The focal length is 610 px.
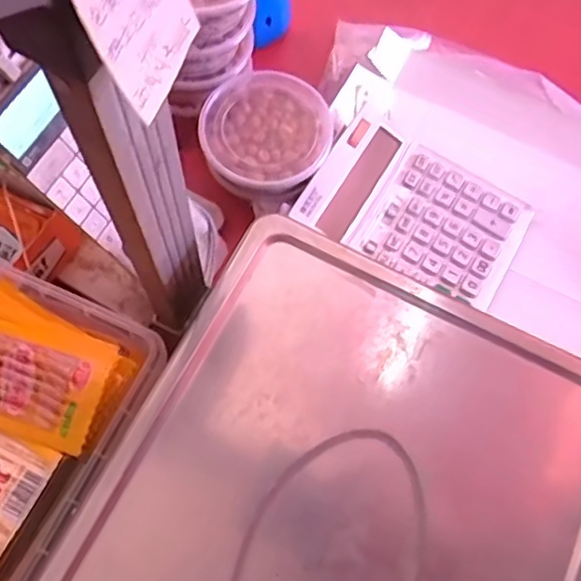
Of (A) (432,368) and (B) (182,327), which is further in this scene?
(B) (182,327)

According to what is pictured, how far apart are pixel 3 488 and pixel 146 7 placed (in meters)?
0.299

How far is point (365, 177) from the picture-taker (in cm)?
55.9

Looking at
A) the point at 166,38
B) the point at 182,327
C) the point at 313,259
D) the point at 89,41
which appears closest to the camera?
the point at 89,41

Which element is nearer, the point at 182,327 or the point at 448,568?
the point at 448,568

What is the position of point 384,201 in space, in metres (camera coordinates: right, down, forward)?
(0.085, -0.081, 0.556)

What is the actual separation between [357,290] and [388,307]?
21 mm

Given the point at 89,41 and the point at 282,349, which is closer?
the point at 89,41

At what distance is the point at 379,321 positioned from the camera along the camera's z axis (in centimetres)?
36.9

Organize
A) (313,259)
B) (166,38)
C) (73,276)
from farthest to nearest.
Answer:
(73,276), (313,259), (166,38)

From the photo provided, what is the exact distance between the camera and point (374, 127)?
569mm

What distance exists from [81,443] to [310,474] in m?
0.141

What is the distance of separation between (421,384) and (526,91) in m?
0.410

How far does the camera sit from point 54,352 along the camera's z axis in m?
0.384

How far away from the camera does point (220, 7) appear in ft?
1.554

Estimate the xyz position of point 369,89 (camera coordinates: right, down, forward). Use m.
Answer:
(0.078, -0.199, 0.606)

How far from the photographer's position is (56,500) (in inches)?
14.48

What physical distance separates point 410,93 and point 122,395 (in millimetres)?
425

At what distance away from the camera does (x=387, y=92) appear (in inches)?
24.22

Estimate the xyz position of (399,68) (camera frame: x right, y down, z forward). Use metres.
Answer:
(0.112, -0.228, 0.628)

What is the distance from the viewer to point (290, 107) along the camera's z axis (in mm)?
533

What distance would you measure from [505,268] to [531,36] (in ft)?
1.208

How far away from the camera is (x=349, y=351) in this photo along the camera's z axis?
0.367 m
